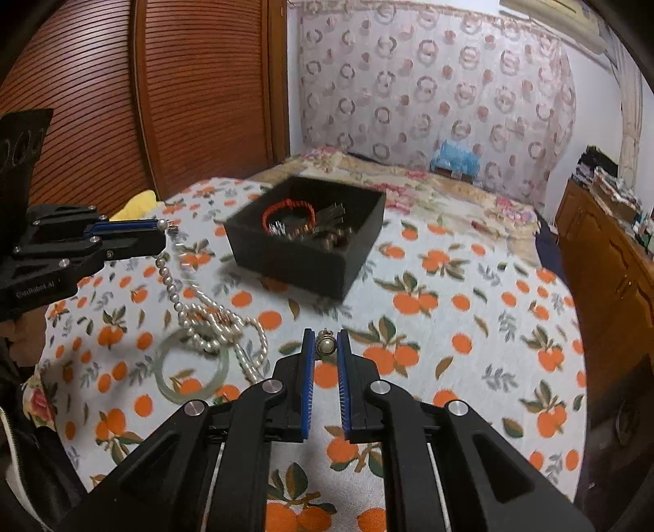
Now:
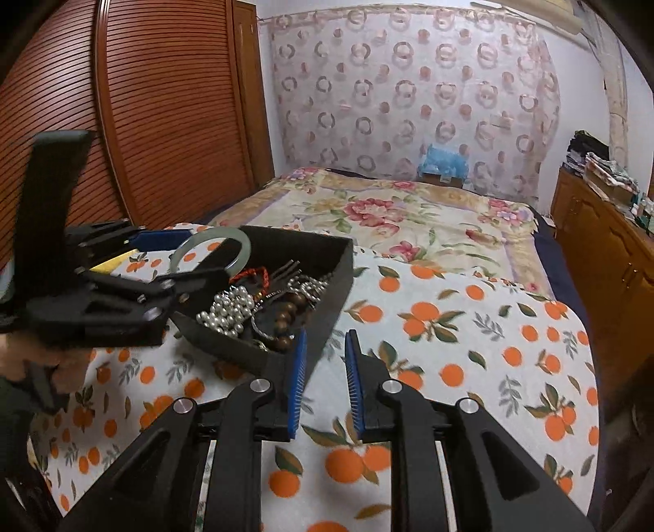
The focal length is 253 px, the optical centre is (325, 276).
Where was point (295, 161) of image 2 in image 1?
[312, 142]
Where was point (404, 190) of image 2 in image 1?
[416, 179]
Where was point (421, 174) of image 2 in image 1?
[433, 167]
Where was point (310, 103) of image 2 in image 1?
[331, 88]
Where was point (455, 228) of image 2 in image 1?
[461, 218]
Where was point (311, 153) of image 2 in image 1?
[328, 136]
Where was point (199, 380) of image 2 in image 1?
[247, 293]
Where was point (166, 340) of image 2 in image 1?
[211, 263]
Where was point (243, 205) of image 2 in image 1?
[263, 176]
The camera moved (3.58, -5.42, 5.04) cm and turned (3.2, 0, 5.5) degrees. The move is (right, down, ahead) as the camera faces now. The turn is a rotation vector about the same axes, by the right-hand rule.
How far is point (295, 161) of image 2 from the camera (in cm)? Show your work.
Same point in image 1: (312, 142)
Lens distortion: too large to triangulate
Estimated depth ~ 215.2 cm
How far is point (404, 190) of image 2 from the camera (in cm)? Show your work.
Same point in image 1: (416, 179)
Lens distortion: too large to triangulate
Estimated depth ~ 117.1 cm
